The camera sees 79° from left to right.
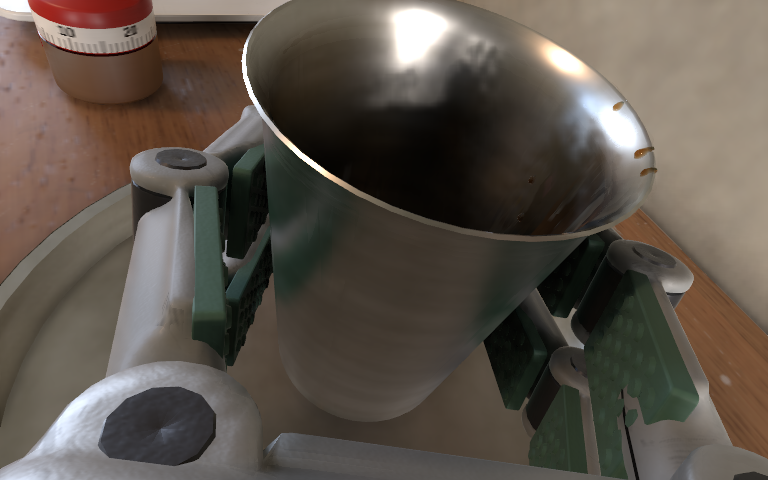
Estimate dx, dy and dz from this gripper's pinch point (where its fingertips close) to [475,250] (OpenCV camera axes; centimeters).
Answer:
(1.1, 0.1, -6.1)

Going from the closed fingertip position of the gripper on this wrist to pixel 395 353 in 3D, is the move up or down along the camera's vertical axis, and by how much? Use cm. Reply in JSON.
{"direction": "down", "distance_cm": 2.3}

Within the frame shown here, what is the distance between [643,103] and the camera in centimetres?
32.6

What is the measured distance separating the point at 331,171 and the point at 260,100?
6.1cm

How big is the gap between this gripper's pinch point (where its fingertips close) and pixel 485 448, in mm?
118

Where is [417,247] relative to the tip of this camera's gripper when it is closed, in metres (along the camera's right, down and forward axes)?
(0.002, 0.001, -0.060)

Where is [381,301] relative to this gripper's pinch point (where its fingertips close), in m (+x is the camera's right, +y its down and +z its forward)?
(-0.003, 0.010, -0.046)

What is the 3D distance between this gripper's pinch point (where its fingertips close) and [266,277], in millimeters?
37

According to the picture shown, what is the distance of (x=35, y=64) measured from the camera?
30.0 centimetres

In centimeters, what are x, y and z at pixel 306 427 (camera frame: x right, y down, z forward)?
(-3.1, 7.5, 18.8)

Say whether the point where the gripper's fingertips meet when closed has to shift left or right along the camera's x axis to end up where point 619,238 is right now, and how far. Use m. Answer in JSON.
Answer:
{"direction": "right", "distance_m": 0.048}

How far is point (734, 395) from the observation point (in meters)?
0.248

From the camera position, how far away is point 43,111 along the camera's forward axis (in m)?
0.274

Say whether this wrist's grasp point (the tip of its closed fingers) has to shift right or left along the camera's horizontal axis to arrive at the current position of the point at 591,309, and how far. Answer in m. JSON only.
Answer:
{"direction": "right", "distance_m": 0.040}

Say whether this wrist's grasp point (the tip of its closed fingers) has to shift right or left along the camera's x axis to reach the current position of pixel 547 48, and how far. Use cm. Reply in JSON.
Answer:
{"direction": "right", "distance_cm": 3.5}

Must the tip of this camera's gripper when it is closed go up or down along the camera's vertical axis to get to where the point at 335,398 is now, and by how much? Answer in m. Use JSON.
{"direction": "down", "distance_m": 0.043}

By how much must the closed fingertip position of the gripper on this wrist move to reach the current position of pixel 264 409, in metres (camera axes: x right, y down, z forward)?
(-0.051, 0.068, 0.060)

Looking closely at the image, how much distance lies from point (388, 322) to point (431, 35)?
0.232 feet

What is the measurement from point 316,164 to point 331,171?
0.234 ft

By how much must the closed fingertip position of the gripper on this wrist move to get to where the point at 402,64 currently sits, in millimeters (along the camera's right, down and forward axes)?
(2, -45, -11)
